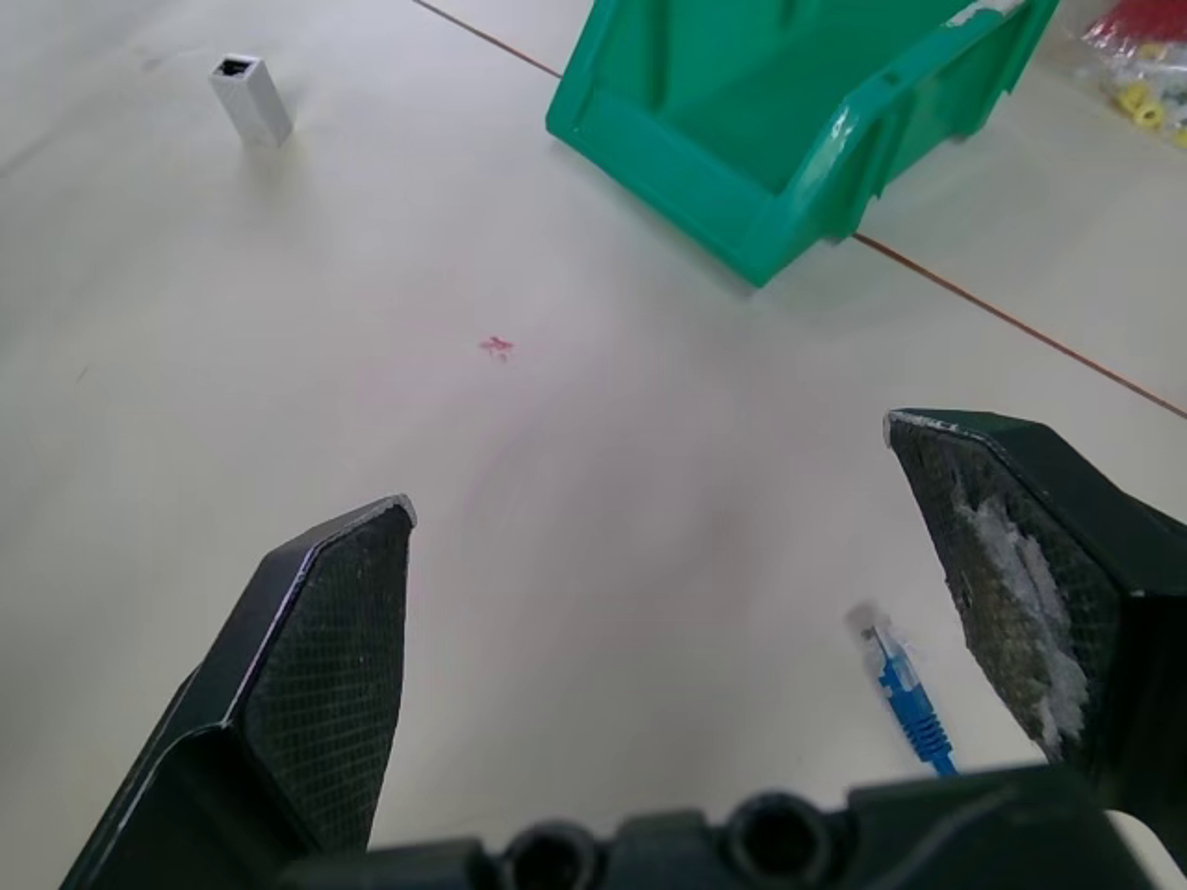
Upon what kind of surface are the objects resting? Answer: A smooth, pale, off-white surface
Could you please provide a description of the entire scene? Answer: Two dark gripper fingers, one with a worn inner pad, frame a mostly empty pale surface crossed by a thin brown line. A green plastic bin sits across the line at the top, with a clear bag containing yellow and red items at the upper right. A small white hollow block stands at the upper left, and the end of a blue cable with a clear plug lies near the right finger.
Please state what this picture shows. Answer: The picture shows a green plastic bin, a small white rectangular block with a dark opening, a blue cable with a clear plug, and part of a clear plastic bag on a pale surface, viewed between two dark gripper fingers.
Checking: how far is the white coupler at pixel (251,97) from my camera right now (mm)? Answer in a sentence. Answer: The estimated depth of the white coupler at pixel (251,97) from the camera is 305 millimeters.
